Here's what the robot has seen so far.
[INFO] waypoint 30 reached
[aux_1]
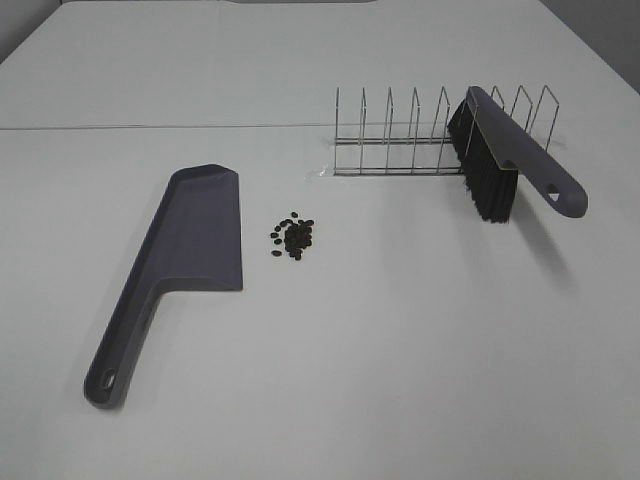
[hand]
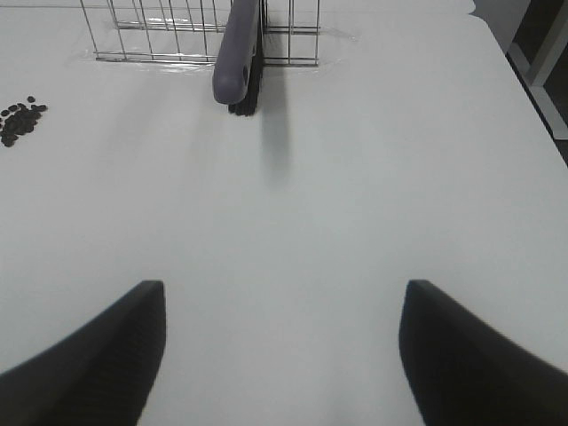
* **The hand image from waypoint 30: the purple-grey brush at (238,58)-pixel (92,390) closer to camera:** Pixel (92,390).
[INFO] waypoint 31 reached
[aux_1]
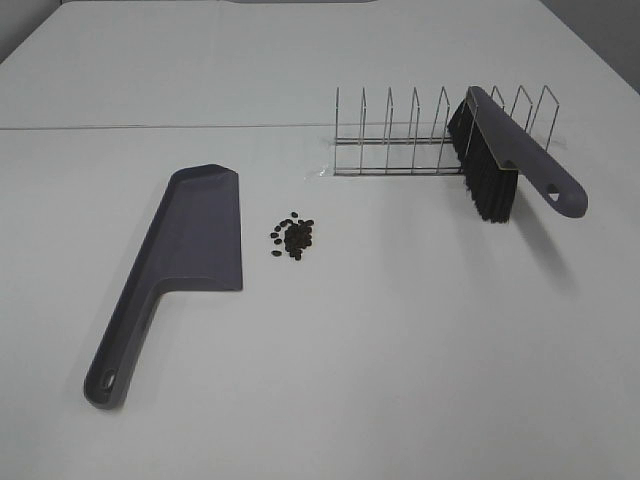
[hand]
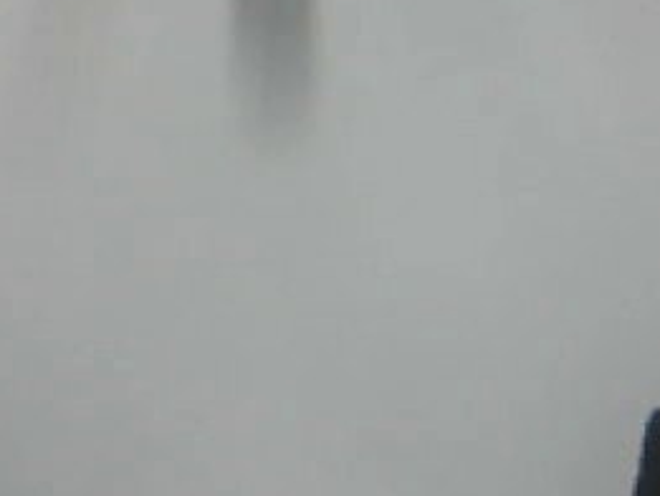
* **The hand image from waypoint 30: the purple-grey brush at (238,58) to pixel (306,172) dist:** 148 mm.
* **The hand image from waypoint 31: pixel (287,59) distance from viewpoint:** 485 mm.
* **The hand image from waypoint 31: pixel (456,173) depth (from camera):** 452 mm.
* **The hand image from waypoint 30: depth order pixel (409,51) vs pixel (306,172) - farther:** Pixel (409,51).
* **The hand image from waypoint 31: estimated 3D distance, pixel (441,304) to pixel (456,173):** 57 mm.
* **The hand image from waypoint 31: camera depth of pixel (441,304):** 419 mm.
